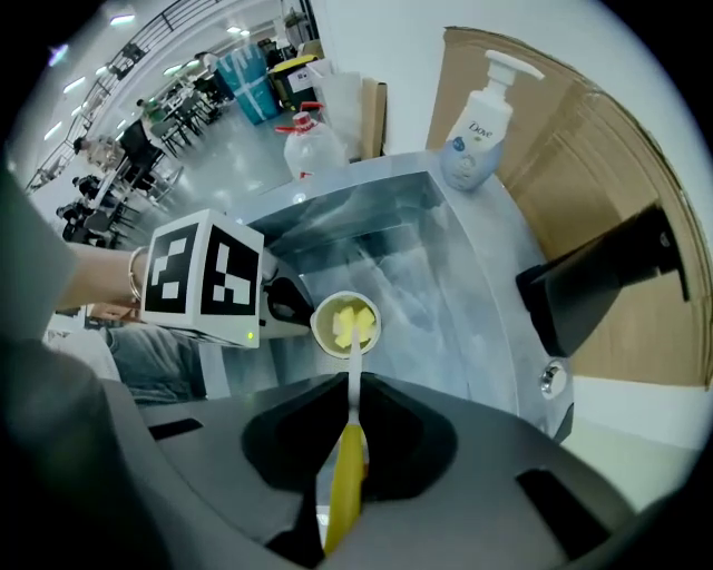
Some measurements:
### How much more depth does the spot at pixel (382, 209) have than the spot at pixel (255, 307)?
0.159 metres.

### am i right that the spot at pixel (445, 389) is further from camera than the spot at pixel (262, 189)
No.

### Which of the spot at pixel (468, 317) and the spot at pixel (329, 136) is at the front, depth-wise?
The spot at pixel (468, 317).

